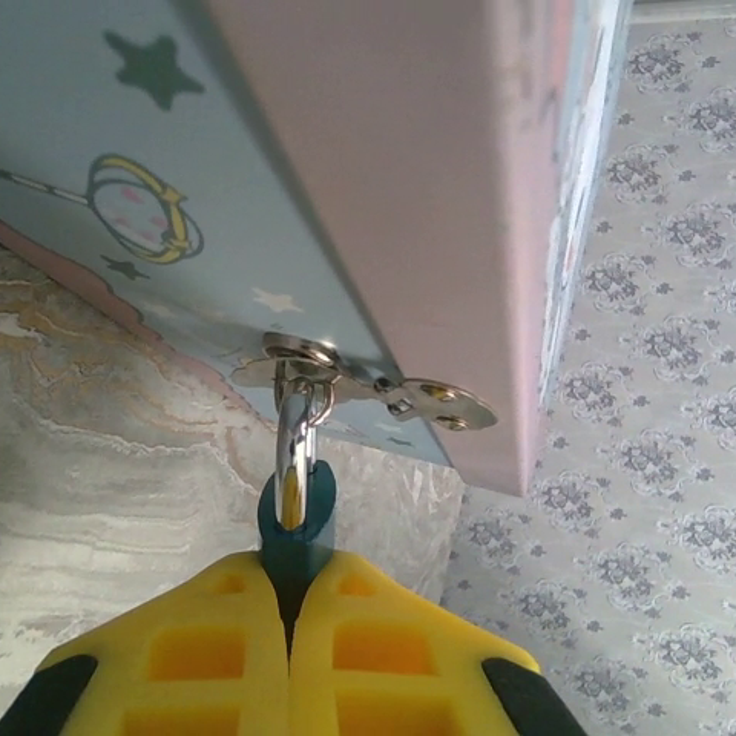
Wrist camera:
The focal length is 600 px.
Relative to the hasp at pixel (371, 388), is the padlock at pixel (296, 520) up or down in the image?
a) down
b) up
a
If only the gripper can move, must it move right to line up with the hasp at pixel (371, 388)?
a) No
b) Yes
b
